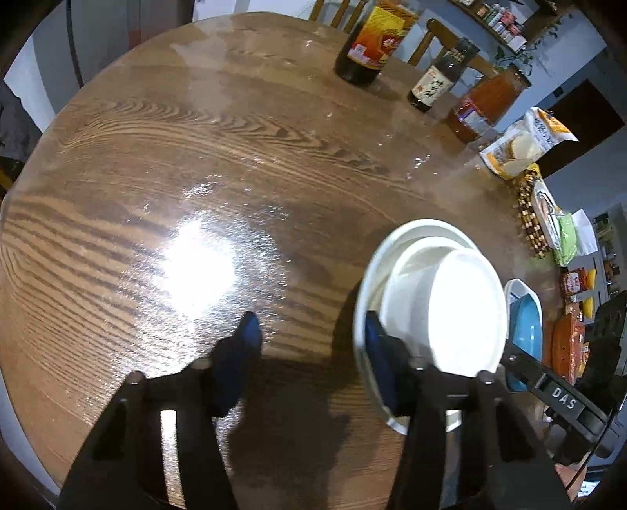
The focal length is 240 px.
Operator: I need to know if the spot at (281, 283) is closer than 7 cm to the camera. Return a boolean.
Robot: False
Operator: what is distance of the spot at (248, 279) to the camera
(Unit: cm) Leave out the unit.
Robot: 15.2
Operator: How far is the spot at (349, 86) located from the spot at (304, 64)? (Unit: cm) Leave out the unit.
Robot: 7.1
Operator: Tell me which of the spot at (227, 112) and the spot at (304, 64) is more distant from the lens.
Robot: spot at (304, 64)
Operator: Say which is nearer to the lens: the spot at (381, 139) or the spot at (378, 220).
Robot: spot at (378, 220)
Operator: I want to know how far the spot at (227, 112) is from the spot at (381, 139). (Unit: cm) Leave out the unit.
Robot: 16.7
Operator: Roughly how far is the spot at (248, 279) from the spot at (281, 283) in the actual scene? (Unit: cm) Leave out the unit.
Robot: 2.2
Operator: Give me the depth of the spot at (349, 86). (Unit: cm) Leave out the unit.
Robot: 26.4
